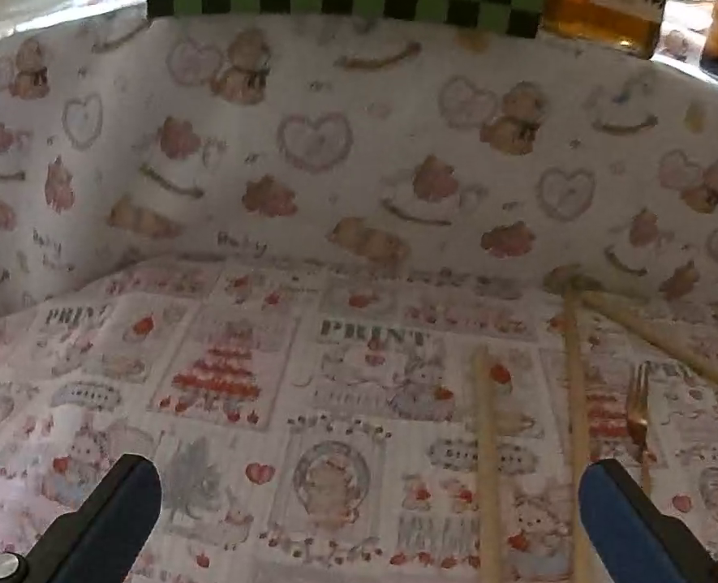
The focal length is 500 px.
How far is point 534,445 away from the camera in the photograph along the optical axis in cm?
19.2

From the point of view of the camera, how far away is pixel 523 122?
0.226 metres

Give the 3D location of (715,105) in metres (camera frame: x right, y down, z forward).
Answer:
(0.197, -0.107, 0.211)

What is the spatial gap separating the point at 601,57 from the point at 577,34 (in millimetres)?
20

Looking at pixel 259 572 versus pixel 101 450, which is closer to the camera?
pixel 259 572

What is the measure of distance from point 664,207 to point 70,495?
0.328 m

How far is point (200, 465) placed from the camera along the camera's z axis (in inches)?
6.80

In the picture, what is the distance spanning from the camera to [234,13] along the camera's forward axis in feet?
0.614

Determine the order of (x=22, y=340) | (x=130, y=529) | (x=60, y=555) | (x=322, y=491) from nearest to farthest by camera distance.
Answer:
(x=60, y=555)
(x=130, y=529)
(x=322, y=491)
(x=22, y=340)

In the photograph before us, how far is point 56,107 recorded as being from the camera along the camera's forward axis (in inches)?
8.96

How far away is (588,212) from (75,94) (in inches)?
11.34

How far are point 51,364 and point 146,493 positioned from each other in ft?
0.575

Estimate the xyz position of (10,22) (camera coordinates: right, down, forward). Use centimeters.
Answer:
(-20.7, -16.4, 21.1)

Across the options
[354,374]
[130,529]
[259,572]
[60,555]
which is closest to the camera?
[60,555]

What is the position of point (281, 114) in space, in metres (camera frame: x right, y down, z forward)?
(-0.037, -0.085, 0.228)

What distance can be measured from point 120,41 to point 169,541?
0.227 m

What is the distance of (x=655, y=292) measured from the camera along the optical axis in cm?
28.4

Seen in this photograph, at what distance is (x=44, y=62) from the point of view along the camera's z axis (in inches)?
8.41

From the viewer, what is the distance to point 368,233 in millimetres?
268

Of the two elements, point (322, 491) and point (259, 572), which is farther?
point (322, 491)

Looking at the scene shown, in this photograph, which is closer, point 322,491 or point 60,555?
point 60,555

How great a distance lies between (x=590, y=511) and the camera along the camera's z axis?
0.094m

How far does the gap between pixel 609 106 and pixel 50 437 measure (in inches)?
11.97
